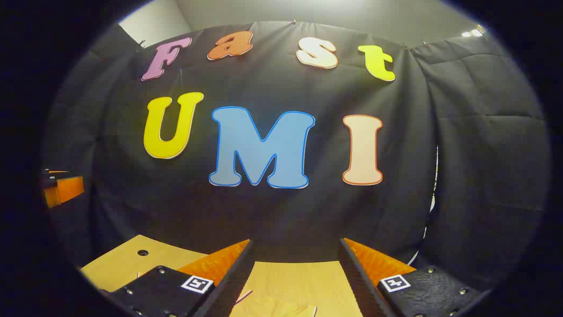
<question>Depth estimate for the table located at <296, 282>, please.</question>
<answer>44.9 cm</answer>
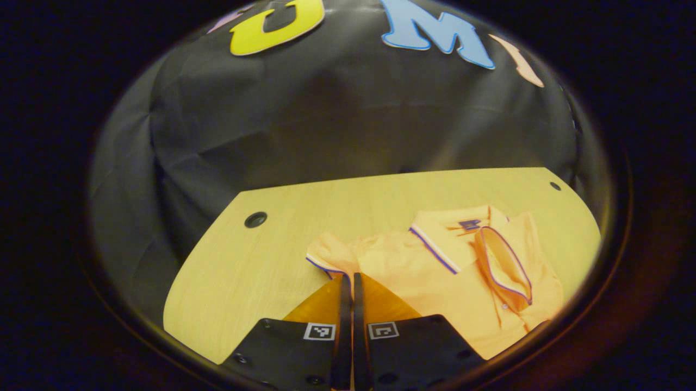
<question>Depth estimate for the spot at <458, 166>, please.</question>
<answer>38.1 cm</answer>
